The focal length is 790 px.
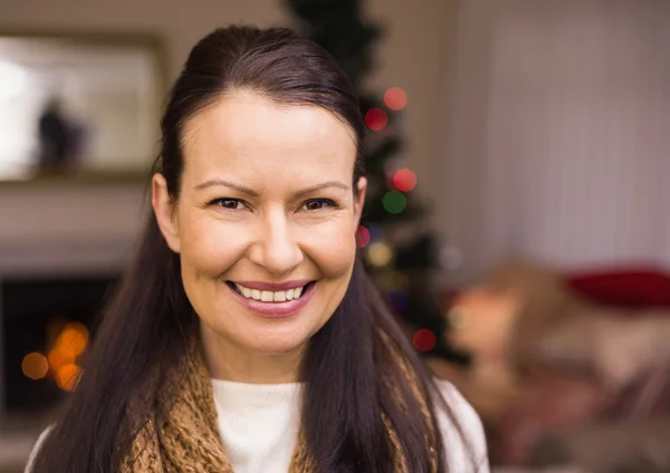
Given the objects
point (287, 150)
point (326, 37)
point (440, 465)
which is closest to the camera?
point (287, 150)

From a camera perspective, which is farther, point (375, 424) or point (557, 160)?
point (557, 160)

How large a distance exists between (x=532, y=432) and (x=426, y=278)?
28.5 inches

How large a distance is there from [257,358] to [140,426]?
157mm

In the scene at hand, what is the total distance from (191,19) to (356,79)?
1890 millimetres

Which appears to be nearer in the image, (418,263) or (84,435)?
(84,435)

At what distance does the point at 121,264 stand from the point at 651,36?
3.14 m

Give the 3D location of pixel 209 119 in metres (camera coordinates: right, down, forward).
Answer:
(-0.14, -0.13, 0.86)

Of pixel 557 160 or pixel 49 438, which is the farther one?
pixel 557 160

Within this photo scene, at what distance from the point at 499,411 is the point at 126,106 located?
242 cm

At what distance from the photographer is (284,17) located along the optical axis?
4301mm

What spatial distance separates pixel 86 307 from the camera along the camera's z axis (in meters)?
4.25

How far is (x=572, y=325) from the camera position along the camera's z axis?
134 inches

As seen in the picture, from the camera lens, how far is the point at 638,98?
4.48 m

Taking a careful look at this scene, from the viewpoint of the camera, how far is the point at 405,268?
2.93 metres

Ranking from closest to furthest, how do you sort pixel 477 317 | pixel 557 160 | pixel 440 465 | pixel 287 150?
1. pixel 287 150
2. pixel 440 465
3. pixel 477 317
4. pixel 557 160

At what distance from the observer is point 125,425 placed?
94 cm

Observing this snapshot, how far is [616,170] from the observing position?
14.9 ft

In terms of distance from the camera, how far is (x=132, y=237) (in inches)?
169

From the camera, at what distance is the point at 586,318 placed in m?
3.43

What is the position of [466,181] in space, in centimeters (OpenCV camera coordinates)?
(78, -33, 473)

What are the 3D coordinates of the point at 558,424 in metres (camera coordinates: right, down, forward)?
(0.85, 0.72, 3.02)

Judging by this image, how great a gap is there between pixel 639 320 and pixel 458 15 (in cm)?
221
